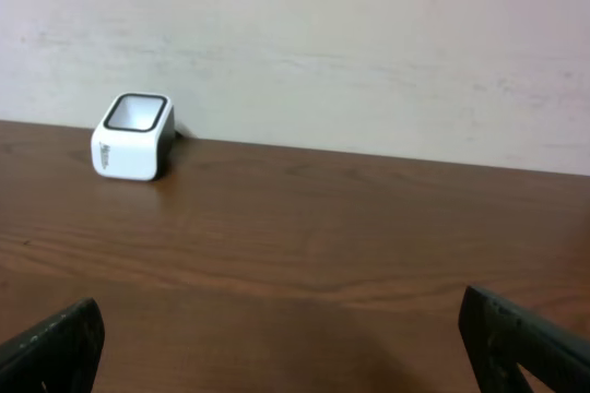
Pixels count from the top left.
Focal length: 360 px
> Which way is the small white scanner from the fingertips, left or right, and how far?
left by 18.5 cm
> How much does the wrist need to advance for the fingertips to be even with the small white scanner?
about 38.5 cm
